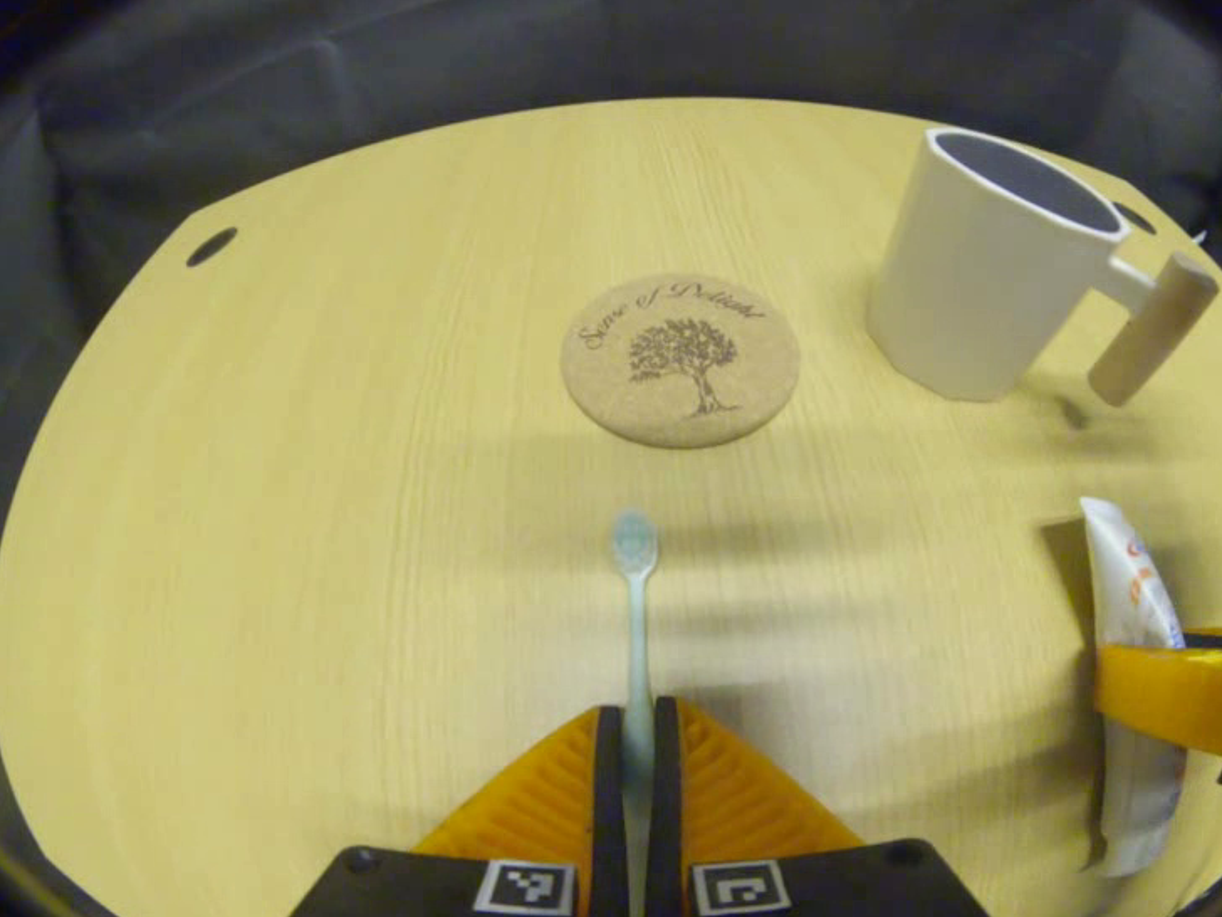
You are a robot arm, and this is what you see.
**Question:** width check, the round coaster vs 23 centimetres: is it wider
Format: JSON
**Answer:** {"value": false}

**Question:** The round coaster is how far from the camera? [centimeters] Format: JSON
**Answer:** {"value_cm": 20.3}

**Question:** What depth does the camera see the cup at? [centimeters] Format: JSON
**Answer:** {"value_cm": 12.0}

